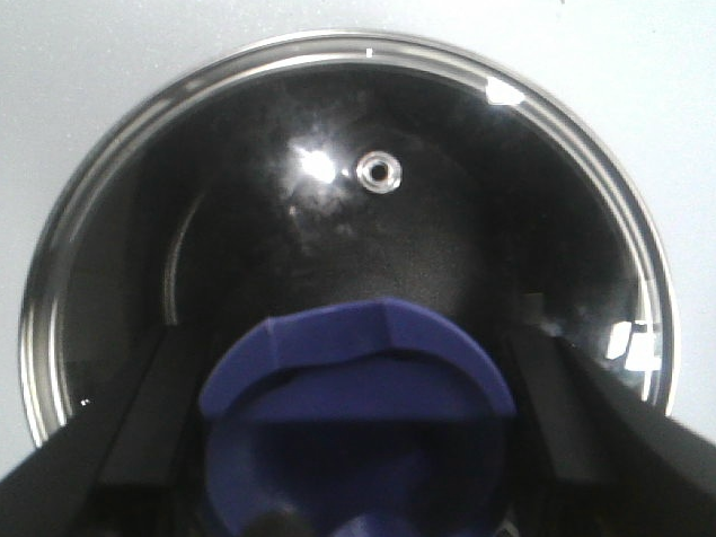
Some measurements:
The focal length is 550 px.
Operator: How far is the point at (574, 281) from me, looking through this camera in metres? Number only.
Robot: 0.177
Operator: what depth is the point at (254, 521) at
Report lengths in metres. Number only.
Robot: 0.087
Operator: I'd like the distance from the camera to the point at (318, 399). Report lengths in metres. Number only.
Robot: 0.092
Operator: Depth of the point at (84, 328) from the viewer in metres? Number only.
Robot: 0.165
